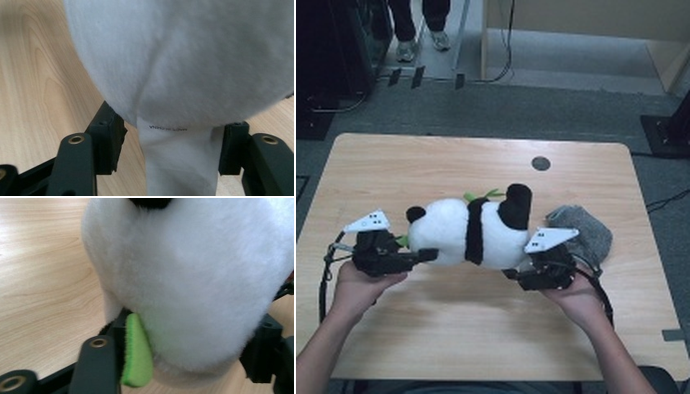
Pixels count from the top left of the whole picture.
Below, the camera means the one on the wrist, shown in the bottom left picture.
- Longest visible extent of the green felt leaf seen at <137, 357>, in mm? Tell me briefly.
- around 27 mm
